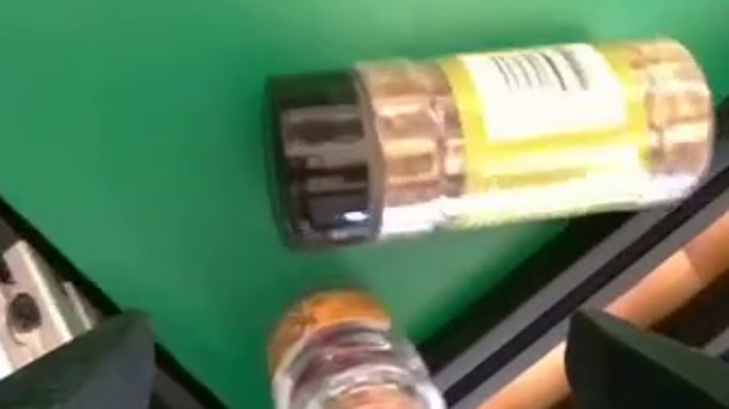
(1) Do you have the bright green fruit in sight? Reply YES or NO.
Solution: NO
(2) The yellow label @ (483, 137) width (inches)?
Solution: The true width of the yellow label @ (483, 137) is 1.9 inches.
